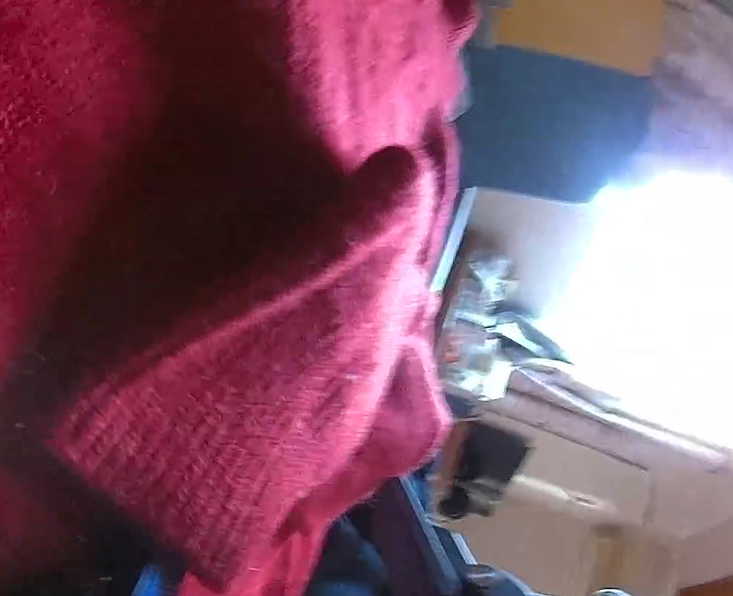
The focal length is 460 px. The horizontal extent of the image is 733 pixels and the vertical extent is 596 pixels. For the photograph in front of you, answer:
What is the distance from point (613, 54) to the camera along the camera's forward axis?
2.400 feet

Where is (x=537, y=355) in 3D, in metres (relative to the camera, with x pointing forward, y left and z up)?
(1.655, -0.653, -0.196)

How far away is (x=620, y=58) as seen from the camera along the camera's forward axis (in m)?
0.73

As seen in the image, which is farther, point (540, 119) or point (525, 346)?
point (525, 346)

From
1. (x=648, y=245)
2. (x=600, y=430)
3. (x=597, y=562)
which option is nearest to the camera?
(x=648, y=245)

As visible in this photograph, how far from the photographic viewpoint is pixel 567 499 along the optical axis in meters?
2.71

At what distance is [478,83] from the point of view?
83.6cm

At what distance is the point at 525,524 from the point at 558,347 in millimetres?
1712

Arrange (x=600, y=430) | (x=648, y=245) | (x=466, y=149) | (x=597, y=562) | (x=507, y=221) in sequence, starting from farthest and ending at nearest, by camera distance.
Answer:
(x=597, y=562) → (x=600, y=430) → (x=507, y=221) → (x=648, y=245) → (x=466, y=149)

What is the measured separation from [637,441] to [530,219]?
1.16 meters

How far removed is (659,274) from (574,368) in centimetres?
54.7

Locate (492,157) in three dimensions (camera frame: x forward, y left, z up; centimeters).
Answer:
(97.7, -28.7, 31.6)

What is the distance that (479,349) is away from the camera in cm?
149.8

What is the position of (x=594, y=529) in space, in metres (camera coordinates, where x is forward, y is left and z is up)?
(2.668, -1.676, -1.520)

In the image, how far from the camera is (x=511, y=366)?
163.4 cm

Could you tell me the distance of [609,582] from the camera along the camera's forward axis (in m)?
2.47

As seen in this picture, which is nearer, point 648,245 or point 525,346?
point 648,245

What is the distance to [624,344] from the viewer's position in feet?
4.99

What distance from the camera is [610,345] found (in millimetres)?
1560

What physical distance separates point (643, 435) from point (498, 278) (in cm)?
101.4

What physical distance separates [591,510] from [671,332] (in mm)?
1919

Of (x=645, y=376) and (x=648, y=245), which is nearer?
(x=648, y=245)

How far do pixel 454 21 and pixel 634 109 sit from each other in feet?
2.65
